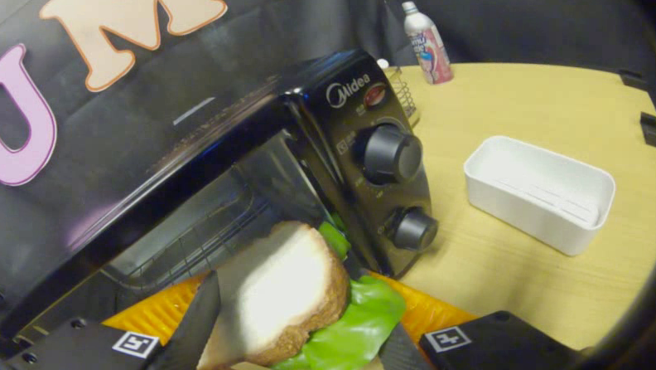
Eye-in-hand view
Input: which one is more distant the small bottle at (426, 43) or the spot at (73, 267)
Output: small bottle at (426, 43)
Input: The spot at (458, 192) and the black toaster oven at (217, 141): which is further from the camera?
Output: spot at (458, 192)
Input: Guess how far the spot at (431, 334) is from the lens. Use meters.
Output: 0.073
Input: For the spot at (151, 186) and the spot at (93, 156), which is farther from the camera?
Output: spot at (93, 156)
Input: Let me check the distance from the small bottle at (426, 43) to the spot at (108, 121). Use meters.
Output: 0.640
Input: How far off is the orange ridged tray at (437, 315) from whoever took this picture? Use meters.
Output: 0.094
